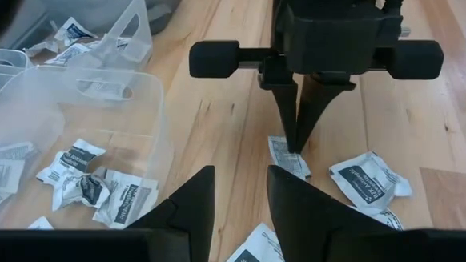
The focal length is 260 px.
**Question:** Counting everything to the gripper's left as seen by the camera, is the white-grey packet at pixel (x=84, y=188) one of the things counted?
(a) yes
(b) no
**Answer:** a

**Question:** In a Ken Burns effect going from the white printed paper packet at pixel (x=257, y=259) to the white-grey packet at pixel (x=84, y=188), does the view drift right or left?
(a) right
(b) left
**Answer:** b

